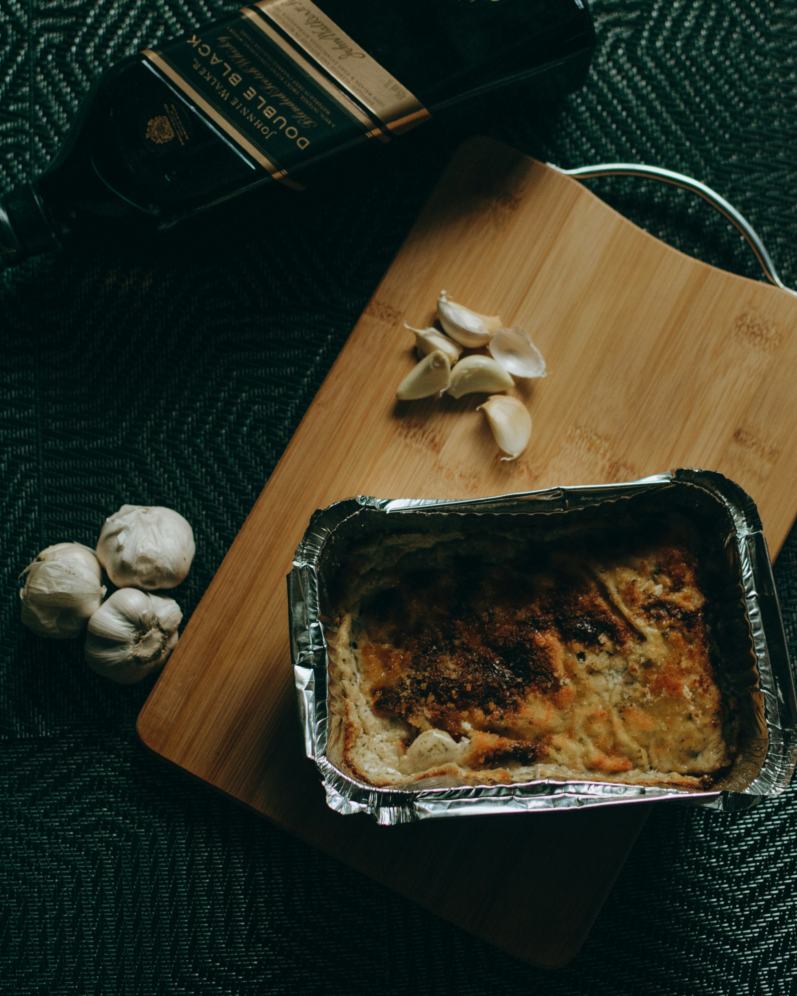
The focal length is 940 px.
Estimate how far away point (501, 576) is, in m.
0.429
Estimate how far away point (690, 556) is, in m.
0.425
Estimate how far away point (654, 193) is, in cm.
50.6
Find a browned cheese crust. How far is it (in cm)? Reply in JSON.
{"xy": [538, 672], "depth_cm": 42.2}
